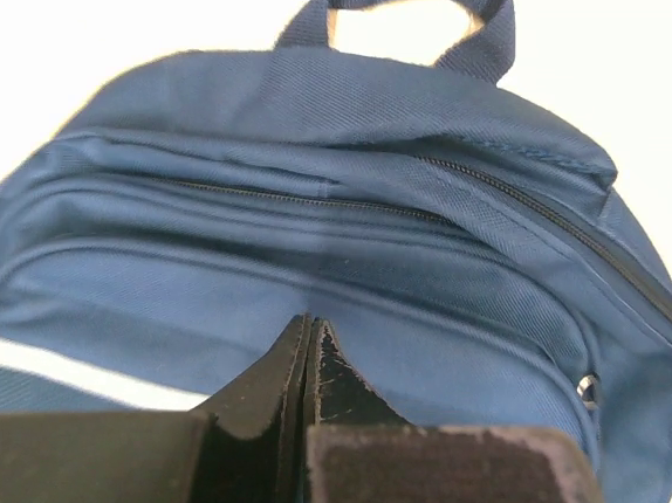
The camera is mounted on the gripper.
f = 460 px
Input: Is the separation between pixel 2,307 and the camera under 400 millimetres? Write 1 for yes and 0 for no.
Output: 1
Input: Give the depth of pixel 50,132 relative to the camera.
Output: around 205 millimetres
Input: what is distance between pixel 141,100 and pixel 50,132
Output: around 66 millimetres
